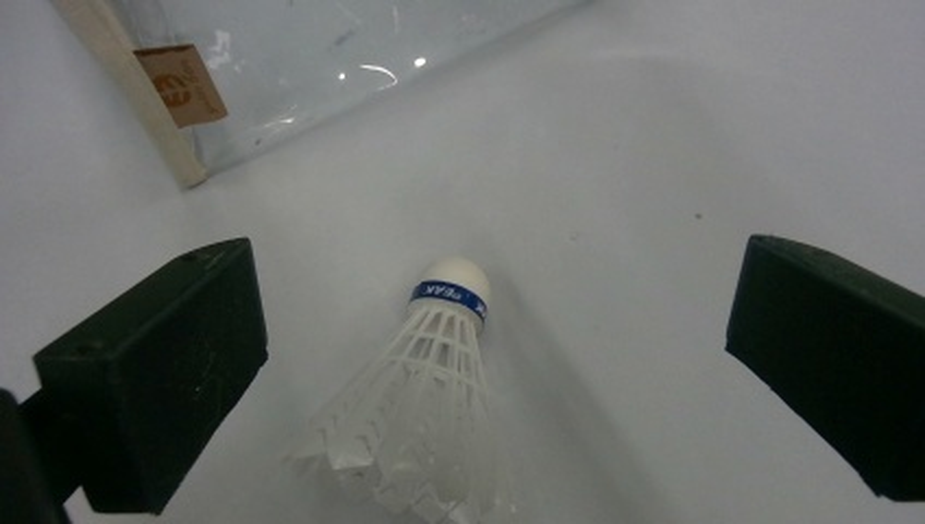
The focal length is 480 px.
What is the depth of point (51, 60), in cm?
21.7
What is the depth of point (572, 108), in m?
0.20
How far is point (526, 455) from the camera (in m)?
0.16
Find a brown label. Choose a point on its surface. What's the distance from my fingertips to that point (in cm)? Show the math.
Where the fingertips would meet: pixel (499, 289), depth ≈ 11.2 cm
Brown label: pixel (179, 84), depth ≈ 15.7 cm
Ahead = object depth - fingertip depth = 15.7 - 11.2 = 4.5 cm
Right of the fingertips ≈ -10.3 cm
Down from the fingertips ≈ -6.6 cm
Distance = sqrt(ahead^2 + right^2 + down^2) = sqrt(4.5^2 + (-10.3)^2 + (-6.6)^2) = 13.0 cm
